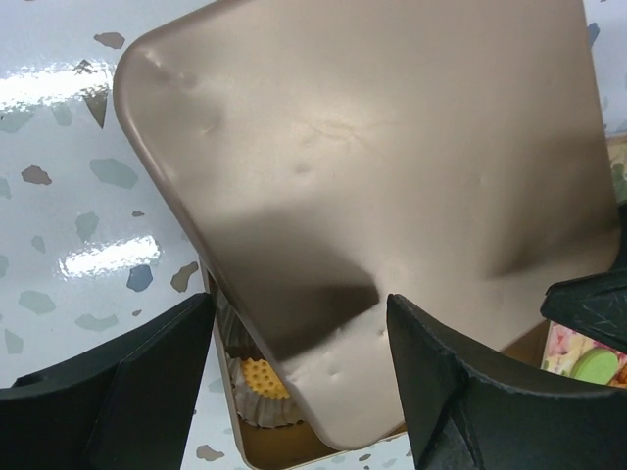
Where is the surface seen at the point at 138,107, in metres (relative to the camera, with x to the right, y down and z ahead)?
(-0.054, -0.039, 0.112)

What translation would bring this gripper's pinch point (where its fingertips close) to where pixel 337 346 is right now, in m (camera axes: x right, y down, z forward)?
(0.015, 0.020, 0.008)

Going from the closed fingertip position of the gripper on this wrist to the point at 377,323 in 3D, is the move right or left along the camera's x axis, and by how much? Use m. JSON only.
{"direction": "right", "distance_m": 0.033}

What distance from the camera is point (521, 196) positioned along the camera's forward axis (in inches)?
6.61

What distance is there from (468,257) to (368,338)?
0.186 ft

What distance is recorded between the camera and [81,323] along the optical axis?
19.6cm

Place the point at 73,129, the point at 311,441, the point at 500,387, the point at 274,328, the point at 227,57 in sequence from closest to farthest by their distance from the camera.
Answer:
the point at 500,387
the point at 227,57
the point at 274,328
the point at 73,129
the point at 311,441

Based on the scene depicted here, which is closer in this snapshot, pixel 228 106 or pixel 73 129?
pixel 228 106

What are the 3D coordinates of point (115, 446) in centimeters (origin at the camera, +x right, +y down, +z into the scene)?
(-4.1, 4.2, 7.6)

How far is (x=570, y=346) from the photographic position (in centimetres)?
31.7

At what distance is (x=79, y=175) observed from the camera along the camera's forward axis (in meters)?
0.173

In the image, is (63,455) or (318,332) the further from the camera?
(318,332)

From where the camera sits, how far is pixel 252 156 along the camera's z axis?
0.125 m

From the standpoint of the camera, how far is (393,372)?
17.1 cm

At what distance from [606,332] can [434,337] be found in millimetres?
90

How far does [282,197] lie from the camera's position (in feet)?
0.433

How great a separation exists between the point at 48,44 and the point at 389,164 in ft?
0.479

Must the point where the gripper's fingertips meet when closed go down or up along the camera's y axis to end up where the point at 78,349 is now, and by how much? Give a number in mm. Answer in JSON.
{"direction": "down", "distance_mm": 34}

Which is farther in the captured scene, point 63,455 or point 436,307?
point 436,307

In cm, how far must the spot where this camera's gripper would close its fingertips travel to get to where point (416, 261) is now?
5.2

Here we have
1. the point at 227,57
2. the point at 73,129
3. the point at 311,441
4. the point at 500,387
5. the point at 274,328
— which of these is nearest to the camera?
the point at 500,387

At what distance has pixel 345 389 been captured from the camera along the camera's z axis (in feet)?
0.537

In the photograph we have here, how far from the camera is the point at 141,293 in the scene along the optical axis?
20.0cm

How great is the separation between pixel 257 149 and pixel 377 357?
0.102 meters

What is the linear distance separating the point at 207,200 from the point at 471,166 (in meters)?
0.105

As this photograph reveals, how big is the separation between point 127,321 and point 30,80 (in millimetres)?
121

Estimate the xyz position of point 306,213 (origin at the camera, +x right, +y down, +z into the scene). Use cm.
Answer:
(-0.5, -0.9, 13.7)
